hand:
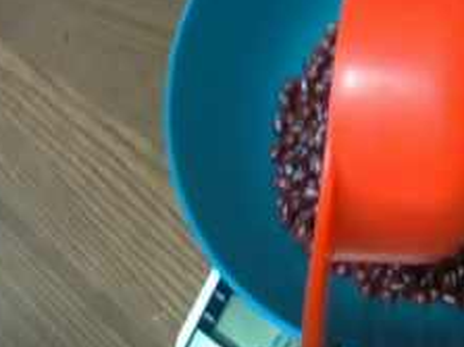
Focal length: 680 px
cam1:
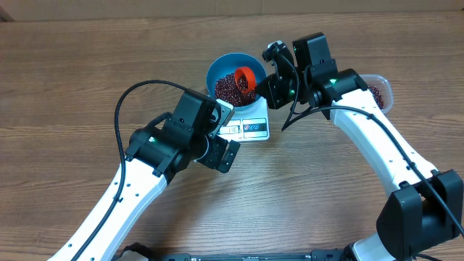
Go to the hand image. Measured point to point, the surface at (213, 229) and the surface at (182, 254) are 4.8 inches apart.
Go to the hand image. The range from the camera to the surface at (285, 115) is 9.9 inches.
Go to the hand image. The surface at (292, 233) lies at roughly 8.9 inches from the camera.
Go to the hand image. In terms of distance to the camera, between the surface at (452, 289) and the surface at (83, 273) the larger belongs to the surface at (83, 273).
